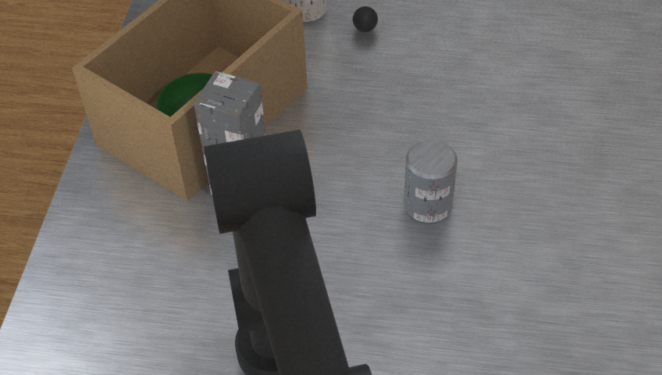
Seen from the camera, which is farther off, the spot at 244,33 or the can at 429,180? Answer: the spot at 244,33
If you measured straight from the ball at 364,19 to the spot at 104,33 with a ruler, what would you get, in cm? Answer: 122 cm
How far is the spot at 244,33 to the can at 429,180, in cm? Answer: 46 cm
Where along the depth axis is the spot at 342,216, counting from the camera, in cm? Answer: 149 cm
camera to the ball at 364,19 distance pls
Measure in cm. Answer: 171 cm
